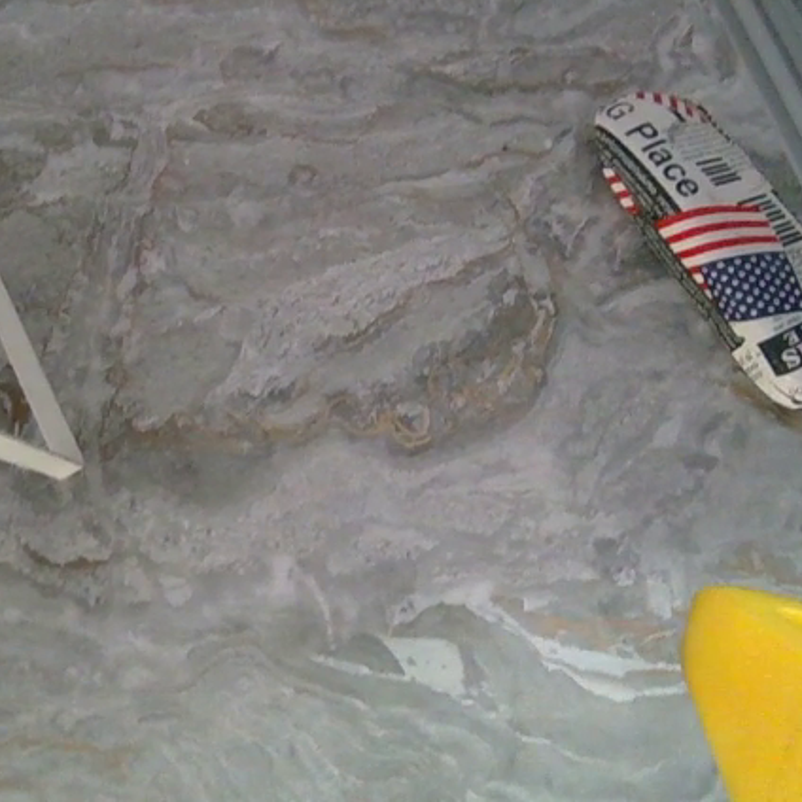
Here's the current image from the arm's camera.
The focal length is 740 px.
The side-to-side move that centers the gripper on the flag-printed packet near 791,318 is 19 cm to the right.
To be level with the flag-printed packet, the gripper must still advance 20 cm.
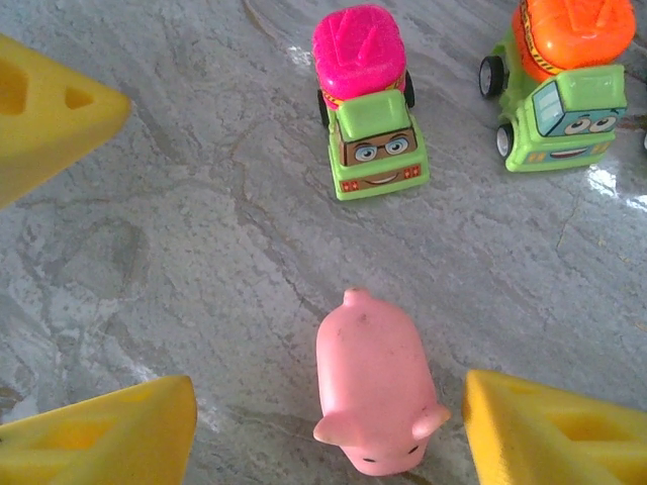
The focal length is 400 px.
The side-to-side move that centers the gripper on the orange-topped truck is 6 cm to the right.
To be level with the orange-topped truck, the gripper must still advance 4 cm.
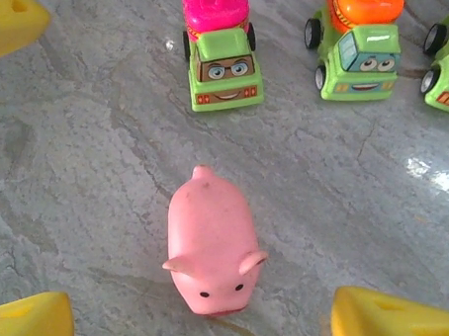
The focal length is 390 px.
The side-to-side move that centers the gripper on the orange-topped truck near 353,33 is 6 cm to the right.
To be level with the pink pig, the gripper must still advance 3 cm.
